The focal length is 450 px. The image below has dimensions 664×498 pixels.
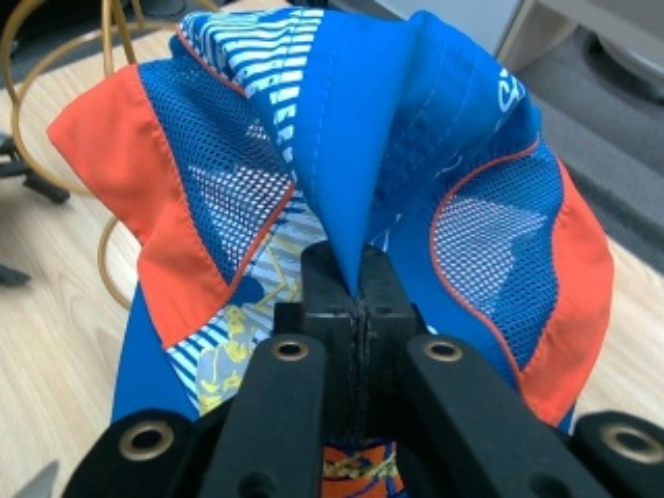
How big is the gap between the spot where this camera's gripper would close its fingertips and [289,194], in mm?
37

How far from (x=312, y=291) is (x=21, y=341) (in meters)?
0.38

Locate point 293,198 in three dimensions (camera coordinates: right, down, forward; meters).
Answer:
(-0.012, -0.015, 0.137)

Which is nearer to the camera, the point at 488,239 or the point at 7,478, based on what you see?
the point at 488,239

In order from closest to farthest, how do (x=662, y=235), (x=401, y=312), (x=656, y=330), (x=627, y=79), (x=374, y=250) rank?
(x=401, y=312) < (x=374, y=250) < (x=656, y=330) < (x=662, y=235) < (x=627, y=79)

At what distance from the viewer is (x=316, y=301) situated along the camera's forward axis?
0.283 ft

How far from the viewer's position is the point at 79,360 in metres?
0.36

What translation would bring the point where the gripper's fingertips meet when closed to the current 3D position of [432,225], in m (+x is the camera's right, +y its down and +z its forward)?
(0.030, -0.014, 0.030)

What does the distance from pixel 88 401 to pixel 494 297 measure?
337mm

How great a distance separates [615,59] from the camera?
5.744ft

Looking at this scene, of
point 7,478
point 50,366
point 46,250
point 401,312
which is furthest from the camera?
point 46,250

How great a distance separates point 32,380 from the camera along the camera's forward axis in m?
0.34

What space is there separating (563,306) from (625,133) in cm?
180.4

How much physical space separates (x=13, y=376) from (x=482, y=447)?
1.339ft

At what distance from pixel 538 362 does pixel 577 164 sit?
1.58 metres

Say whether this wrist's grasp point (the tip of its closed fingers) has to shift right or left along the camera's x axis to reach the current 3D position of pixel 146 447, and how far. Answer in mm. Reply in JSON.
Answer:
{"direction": "left", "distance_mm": 25}

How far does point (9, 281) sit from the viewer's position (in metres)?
0.37

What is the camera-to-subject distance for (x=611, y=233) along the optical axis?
4.459ft

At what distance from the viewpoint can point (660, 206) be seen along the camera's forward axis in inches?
56.74

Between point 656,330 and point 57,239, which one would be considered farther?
point 656,330

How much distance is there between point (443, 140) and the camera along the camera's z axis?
5.09 inches

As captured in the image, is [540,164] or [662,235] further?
[662,235]

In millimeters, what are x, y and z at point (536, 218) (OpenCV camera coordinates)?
(62, -9, 142)

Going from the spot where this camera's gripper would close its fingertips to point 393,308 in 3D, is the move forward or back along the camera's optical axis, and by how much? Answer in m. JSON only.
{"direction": "back", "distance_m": 0.029}

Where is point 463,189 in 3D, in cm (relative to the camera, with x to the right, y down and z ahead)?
(4.1, -1.9, 14.5)

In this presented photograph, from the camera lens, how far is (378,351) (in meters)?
0.08

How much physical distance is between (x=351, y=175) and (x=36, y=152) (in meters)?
0.51
